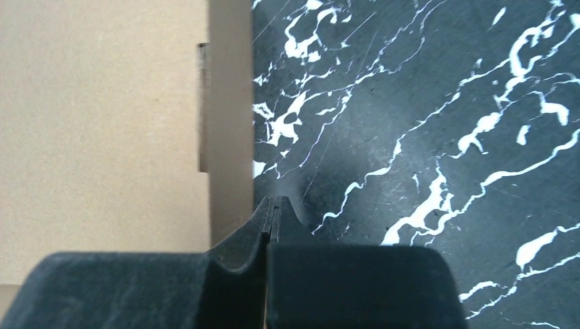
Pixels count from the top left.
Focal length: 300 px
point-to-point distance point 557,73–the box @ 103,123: 28.3 centimetres
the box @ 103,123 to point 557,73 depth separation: 4.3 centimetres
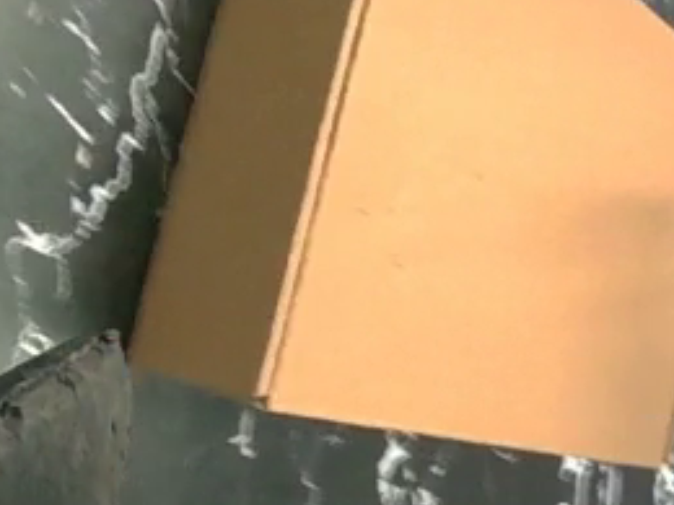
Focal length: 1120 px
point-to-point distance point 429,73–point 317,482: 16.6 centimetres
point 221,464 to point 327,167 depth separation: 6.9 centimetres
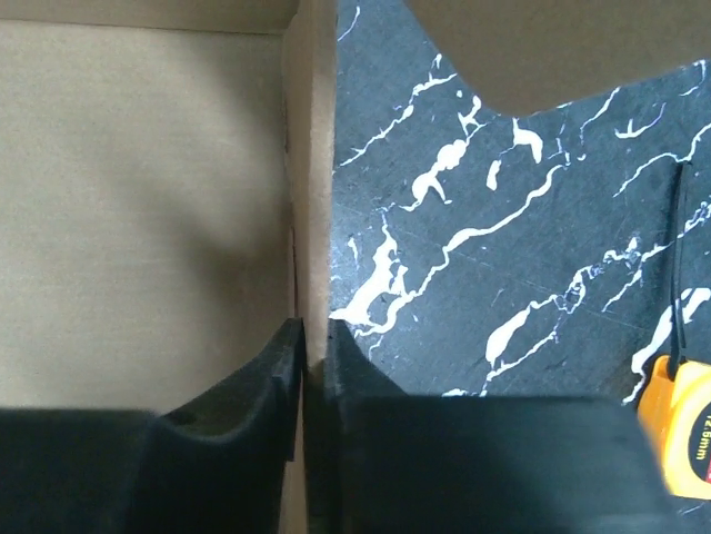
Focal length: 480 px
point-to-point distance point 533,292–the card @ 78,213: 17.1 centimetres
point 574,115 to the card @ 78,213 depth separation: 4.8 centimetres
